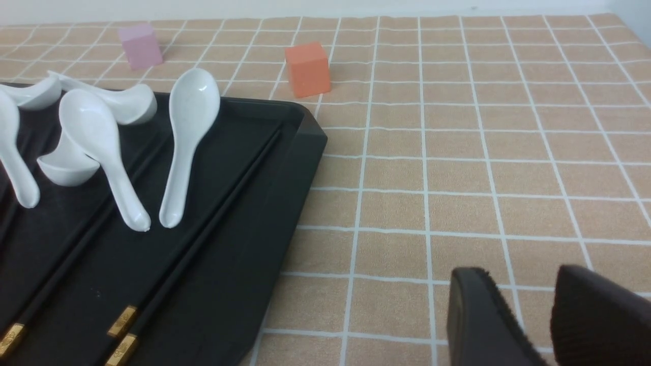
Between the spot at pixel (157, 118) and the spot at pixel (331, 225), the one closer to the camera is the spot at pixel (331, 225).
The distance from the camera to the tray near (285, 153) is 403 mm.
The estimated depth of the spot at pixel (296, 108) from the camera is 432 mm.
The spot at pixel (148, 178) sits 392 mm from the camera.
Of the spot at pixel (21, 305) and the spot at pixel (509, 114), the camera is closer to the spot at pixel (21, 305).
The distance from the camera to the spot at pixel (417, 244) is 326 mm.
